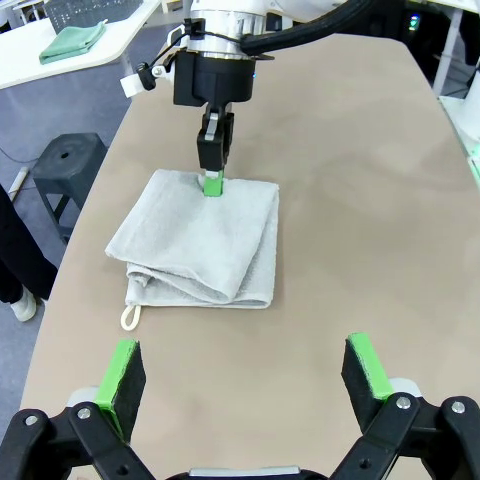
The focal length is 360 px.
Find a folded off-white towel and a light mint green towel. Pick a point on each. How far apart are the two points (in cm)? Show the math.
Folded off-white towel: pixel (205, 235), depth ≈ 42.8 cm
Light mint green towel: pixel (70, 41), depth ≈ 84.0 cm
Difference across the image ≈ 73.0 cm
Depth difference = 84.0 − 42.8 = 41.2 cm
Straight-line distance = √(difference across the image² + depth difference²) = √(73.0² + 41.2²) = 83.8 cm
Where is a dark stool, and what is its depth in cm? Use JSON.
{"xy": [65, 170], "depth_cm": 125.5}
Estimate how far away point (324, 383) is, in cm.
34.5
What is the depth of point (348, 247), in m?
0.434
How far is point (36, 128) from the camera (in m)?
2.171
